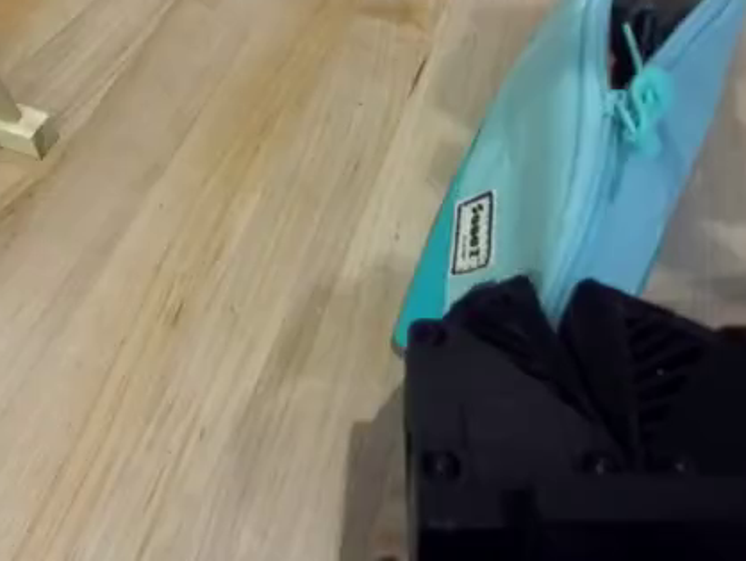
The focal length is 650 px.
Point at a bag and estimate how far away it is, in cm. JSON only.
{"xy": [561, 186], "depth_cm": 21.0}
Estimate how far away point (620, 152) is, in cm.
21.6
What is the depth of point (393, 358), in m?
0.260
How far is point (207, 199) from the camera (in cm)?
28.8
